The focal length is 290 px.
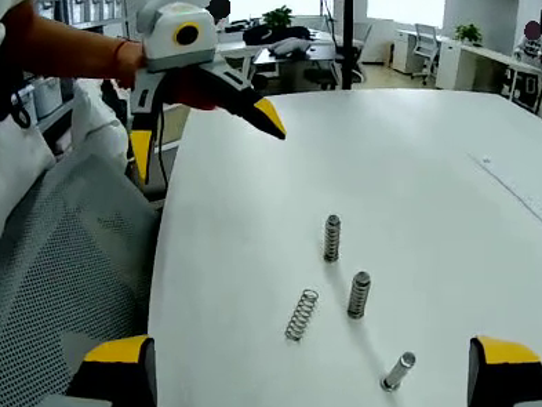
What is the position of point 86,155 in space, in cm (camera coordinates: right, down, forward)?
(-24.2, -6.1, 31.9)

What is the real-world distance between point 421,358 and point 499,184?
0.373 meters

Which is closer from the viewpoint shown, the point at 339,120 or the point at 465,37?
the point at 339,120

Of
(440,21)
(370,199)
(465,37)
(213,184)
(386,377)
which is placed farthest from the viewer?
(440,21)

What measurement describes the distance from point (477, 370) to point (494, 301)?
0.241 metres

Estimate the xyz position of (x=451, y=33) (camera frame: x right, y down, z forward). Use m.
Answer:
(3.201, -3.213, 3.937)

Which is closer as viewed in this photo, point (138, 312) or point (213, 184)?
point (138, 312)

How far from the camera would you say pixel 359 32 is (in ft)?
7.475

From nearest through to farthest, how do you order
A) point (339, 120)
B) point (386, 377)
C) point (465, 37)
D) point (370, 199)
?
point (386, 377) → point (370, 199) → point (339, 120) → point (465, 37)

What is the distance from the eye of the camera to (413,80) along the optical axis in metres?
3.711

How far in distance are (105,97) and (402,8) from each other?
488.3 centimetres

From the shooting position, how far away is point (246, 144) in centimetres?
56.5

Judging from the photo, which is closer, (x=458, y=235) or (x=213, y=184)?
(x=458, y=235)

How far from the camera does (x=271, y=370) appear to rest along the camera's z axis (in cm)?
22.2

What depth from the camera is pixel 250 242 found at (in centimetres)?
35.0

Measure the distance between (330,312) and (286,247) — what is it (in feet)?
0.327

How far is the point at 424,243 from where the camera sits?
1.038ft

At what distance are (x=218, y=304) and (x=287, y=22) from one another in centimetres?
310.2

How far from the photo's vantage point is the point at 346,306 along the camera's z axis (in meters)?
0.266

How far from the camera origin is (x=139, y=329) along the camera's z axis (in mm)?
288

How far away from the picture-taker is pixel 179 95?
0.320 m

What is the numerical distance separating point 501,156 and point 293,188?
460mm

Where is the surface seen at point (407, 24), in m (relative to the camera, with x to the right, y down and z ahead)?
(2.239, -3.159, 3.938)
